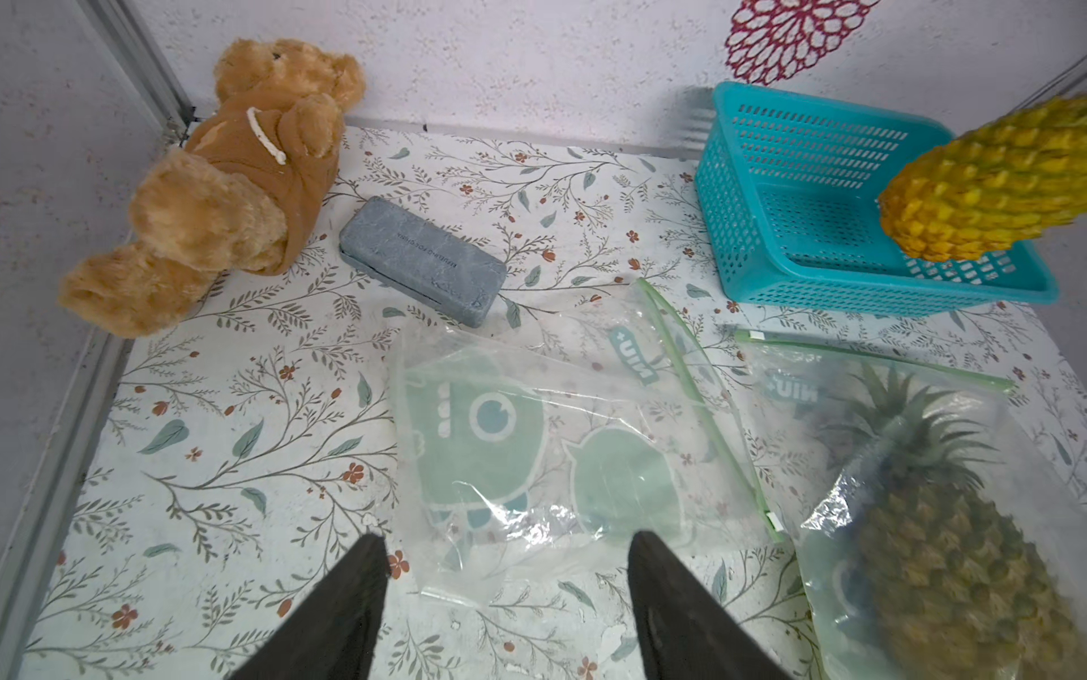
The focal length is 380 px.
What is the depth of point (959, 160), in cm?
34.2
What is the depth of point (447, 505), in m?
0.318
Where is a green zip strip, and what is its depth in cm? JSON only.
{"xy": [658, 305], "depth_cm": 43.2}
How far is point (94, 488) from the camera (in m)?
0.287
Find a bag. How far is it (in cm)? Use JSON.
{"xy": [552, 457], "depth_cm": 34.6}
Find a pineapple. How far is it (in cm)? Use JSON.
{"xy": [945, 206], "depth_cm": 34.9}
